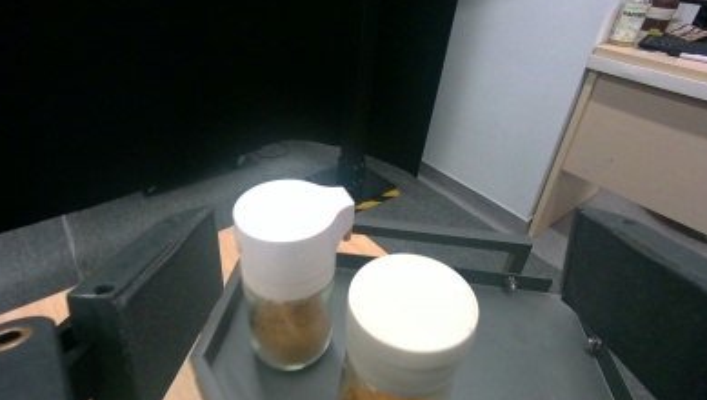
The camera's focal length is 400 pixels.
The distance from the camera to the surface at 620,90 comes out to 1.17 m.
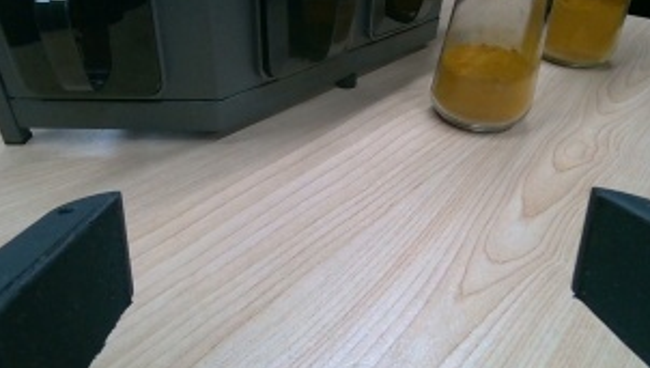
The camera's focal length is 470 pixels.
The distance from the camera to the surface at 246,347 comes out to 0.18 m.
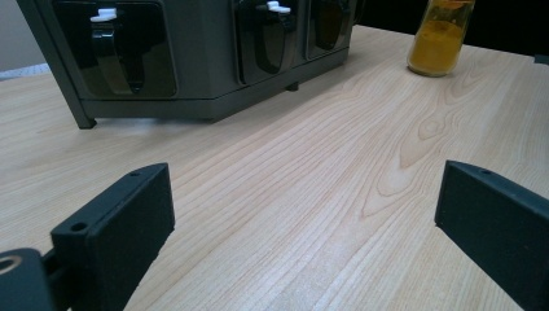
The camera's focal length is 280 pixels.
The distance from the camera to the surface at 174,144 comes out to 0.26 m.
